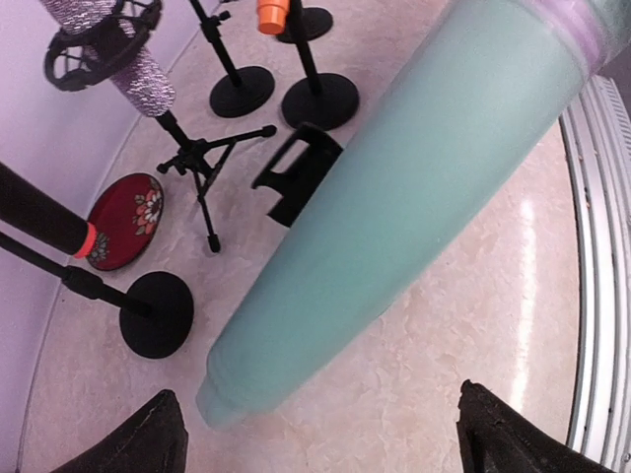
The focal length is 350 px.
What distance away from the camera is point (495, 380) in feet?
0.936

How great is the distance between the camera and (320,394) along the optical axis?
319 mm

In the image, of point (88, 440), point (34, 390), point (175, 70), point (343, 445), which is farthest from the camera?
point (175, 70)

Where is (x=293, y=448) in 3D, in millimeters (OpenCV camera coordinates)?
(-23, 209, 300)

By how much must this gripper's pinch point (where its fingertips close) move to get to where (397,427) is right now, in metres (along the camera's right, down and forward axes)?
(0.075, 0.128, 0.195)

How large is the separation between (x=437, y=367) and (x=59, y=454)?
523 mm

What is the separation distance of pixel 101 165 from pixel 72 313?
27.2 cm

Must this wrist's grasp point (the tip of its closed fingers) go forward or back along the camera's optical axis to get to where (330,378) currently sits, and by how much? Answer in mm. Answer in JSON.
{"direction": "forward", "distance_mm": 229}

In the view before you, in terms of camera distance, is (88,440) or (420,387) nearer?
(420,387)

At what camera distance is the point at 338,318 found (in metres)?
0.081

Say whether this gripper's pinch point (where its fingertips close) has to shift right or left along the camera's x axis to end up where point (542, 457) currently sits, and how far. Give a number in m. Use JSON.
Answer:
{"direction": "right", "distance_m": 0.046}

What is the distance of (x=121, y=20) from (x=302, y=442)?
1.264 ft

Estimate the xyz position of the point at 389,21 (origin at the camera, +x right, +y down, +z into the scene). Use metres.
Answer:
(0.134, -0.396, 0.546)

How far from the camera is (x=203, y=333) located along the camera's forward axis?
1.222ft

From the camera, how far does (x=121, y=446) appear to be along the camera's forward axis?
0.060 meters

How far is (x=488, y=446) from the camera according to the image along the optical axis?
0.245 ft

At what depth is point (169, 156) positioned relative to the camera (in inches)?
20.07

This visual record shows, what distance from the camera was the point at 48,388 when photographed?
0.384 metres

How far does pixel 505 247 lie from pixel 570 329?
115 mm

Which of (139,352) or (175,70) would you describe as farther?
(175,70)

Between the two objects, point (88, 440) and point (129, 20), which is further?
point (88, 440)

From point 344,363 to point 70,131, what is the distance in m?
0.545

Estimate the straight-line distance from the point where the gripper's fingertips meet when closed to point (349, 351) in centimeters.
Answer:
24.7

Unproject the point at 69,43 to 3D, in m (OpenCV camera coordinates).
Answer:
(-0.159, -0.124, 0.160)

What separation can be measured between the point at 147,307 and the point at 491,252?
1.284 feet

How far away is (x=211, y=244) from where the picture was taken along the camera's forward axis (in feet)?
1.331

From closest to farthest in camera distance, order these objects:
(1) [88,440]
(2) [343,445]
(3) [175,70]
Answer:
(2) [343,445] < (1) [88,440] < (3) [175,70]
